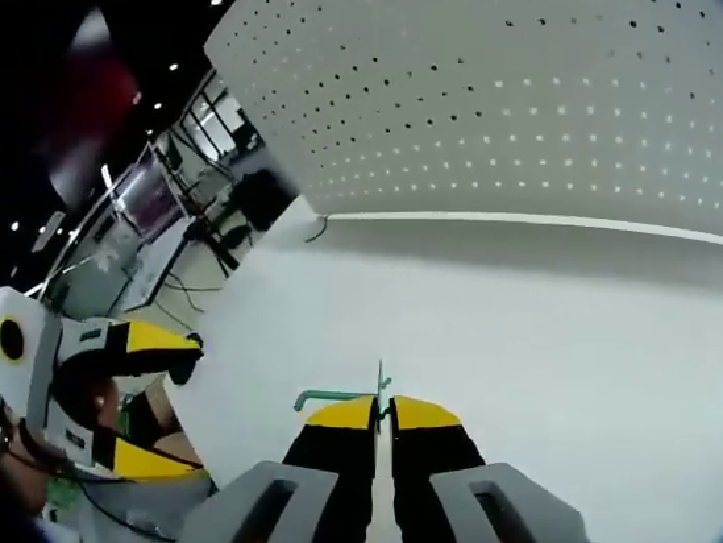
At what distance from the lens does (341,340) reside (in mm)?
285

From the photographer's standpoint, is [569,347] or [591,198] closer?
[569,347]

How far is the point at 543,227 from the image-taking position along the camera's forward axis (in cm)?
24.7

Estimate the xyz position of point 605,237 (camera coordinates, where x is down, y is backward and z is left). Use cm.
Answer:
(-3.3, -19.6, -24.1)

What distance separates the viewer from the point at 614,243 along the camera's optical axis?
0.187 meters

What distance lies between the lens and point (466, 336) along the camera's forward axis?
219 mm

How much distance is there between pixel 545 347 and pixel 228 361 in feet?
1.267

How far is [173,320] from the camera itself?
2391 millimetres

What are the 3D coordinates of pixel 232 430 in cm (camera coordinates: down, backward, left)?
(18.8, -26.8, 15.8)

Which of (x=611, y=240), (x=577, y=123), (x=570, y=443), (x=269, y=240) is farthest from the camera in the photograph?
(x=269, y=240)

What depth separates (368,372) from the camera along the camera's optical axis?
0.244m

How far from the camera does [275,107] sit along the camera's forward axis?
31.6 centimetres

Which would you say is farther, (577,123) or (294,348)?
(294,348)

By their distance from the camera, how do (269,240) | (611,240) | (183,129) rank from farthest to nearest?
(183,129) > (269,240) > (611,240)

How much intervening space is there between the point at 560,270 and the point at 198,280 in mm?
3380

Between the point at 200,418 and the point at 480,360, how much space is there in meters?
0.365

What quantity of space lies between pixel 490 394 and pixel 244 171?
2.893 meters

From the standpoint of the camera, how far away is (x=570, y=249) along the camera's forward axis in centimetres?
21.3

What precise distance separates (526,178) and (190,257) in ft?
14.580

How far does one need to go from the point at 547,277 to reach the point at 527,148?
0.120 metres

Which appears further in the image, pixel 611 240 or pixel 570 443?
pixel 611 240

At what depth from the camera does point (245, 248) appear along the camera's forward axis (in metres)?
2.750

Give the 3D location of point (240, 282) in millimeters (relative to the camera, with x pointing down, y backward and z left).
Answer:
(22, -496, 231)
